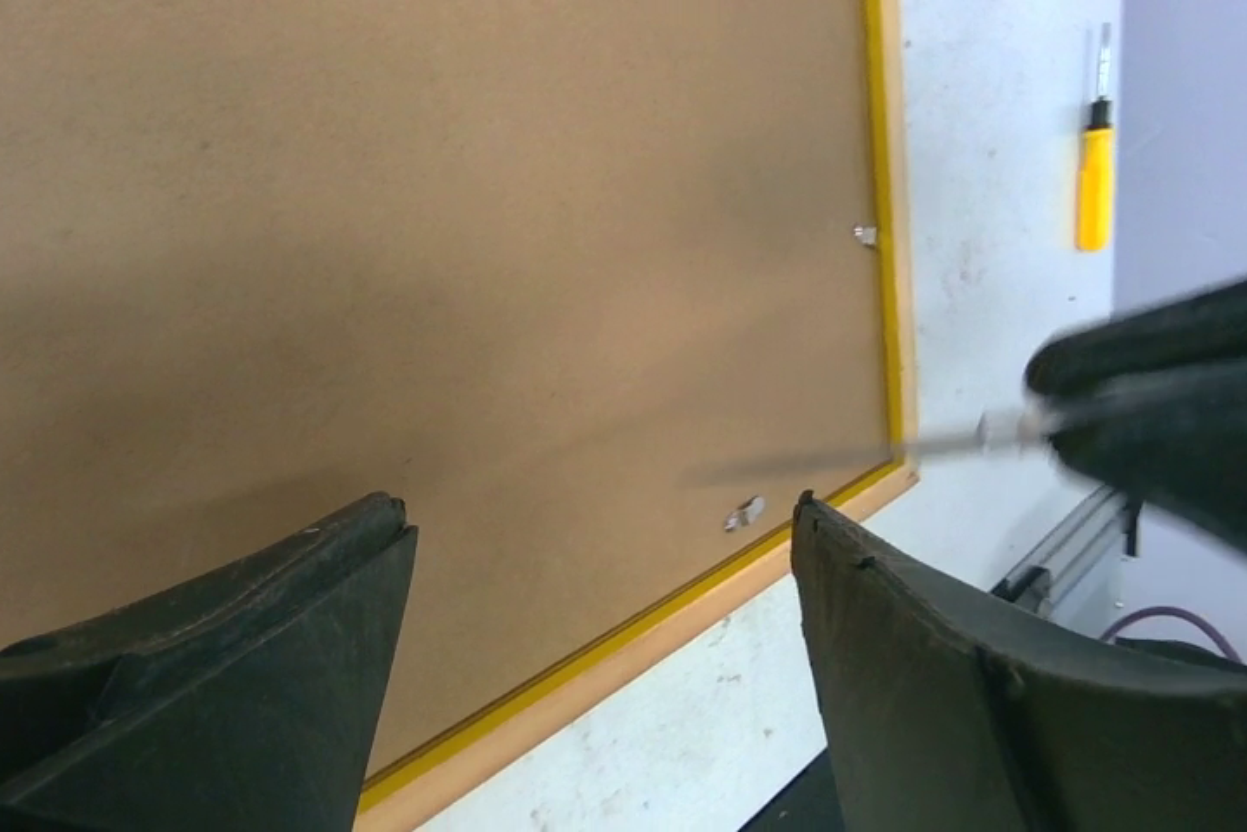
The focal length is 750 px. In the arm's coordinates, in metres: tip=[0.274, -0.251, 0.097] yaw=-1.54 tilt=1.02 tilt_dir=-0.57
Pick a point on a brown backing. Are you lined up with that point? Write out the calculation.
Brown backing: pixel (333, 250)
Where the gripper would land if it went straight down: (418, 463)
Error right in the image ~ -0.022 m
Error up in the image ~ 0.056 m
Image right, in the arm's axes = (cos(yaw), sin(yaw)) = (cos(-1.54), sin(-1.54)) = (0.031, -1.000)
Image up, in the arm's axes = (-sin(yaw), cos(yaw)) = (1.000, 0.031)
Move = error right * image right + error up * image up = -0.022 * (0.031, -1.000) + 0.056 * (1.000, 0.031) = (0.055, 0.024) m
Target = tip + move = (0.274, -0.251) + (0.055, 0.024) = (0.329, -0.227) m
Distance to move = sqrt(0.055**2 + 0.024**2) = 0.060 m
Lined up (within 0.02 m)? 0.060 >= 0.02, so no
